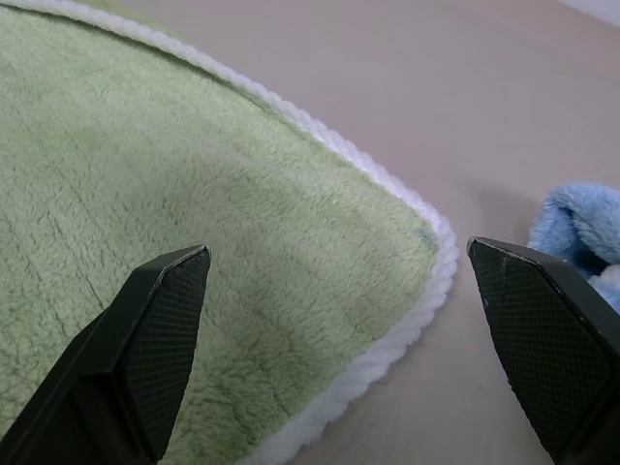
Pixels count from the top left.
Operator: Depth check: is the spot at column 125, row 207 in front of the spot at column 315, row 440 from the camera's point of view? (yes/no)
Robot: no
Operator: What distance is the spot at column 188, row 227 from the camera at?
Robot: 15.2 cm
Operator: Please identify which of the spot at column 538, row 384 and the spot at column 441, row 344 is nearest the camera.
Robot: the spot at column 538, row 384
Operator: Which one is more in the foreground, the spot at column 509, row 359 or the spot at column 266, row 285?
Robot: the spot at column 509, row 359
